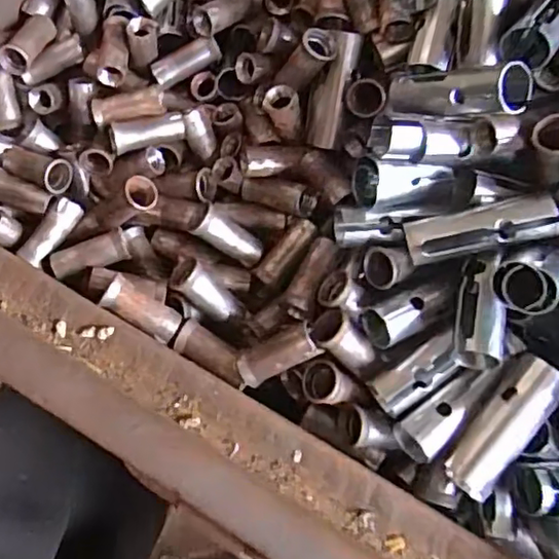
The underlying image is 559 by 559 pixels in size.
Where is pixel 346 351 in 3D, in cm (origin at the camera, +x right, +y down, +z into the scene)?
(1.8, 1.9, 17.8)

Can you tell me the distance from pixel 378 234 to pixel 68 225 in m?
0.10

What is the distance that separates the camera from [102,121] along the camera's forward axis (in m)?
0.20

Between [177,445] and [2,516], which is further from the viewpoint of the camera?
[2,516]

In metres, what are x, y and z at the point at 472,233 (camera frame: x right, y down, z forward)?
(0.049, -0.012, 0.165)

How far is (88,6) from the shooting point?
0.20 metres

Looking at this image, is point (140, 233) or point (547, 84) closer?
point (547, 84)

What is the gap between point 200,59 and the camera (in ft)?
0.67

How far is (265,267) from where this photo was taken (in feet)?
0.64

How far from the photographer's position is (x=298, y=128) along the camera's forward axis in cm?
19.9

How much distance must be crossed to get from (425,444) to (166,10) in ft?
0.53

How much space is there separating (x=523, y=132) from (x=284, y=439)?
0.10 meters

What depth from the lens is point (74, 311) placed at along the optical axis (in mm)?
178

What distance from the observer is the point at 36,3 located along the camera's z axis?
0.674 ft

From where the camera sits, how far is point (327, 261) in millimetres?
188

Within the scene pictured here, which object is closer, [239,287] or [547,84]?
[547,84]

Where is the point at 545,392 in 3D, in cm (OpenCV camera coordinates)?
(6.6, 2.7, 16.7)

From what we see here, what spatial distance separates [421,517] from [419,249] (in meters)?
0.07

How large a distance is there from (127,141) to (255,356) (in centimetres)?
8.2

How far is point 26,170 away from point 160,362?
0.280ft

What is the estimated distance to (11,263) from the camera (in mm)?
180
